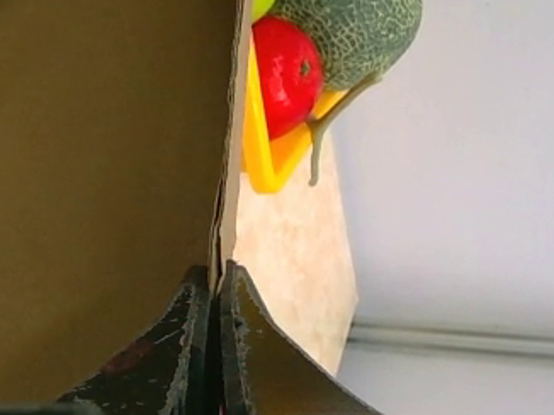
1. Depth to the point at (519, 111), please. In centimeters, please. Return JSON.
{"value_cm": 66.4}
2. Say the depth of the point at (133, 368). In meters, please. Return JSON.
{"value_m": 0.088}
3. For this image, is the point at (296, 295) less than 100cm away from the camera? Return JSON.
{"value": true}
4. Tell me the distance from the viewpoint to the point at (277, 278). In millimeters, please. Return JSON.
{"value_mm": 574}
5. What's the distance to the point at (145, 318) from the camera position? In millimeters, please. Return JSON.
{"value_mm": 165}
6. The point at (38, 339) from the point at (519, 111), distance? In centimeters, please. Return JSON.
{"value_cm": 58.8}
